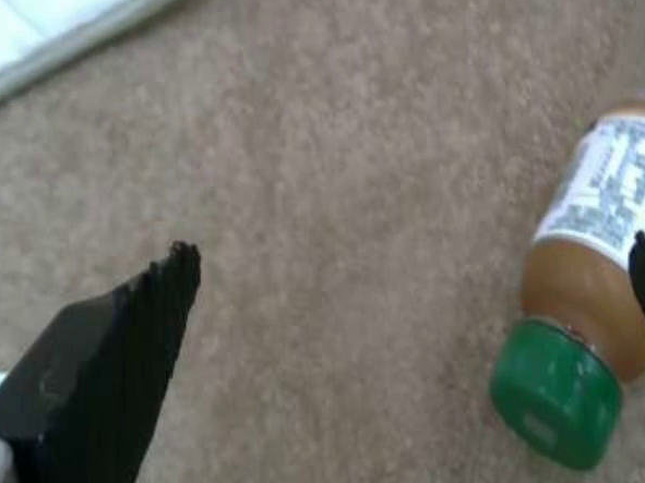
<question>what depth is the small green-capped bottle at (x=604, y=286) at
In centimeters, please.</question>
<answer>16.1</answer>
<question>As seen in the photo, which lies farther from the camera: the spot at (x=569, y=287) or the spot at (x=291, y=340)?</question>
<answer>spot at (x=291, y=340)</answer>
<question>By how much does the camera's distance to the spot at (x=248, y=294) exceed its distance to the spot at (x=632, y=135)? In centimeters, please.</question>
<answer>5.7</answer>
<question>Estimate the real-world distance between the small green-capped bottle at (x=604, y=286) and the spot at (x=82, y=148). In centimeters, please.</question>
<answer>24.6</answer>
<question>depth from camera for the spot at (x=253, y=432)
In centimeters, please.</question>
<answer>21.1</answer>
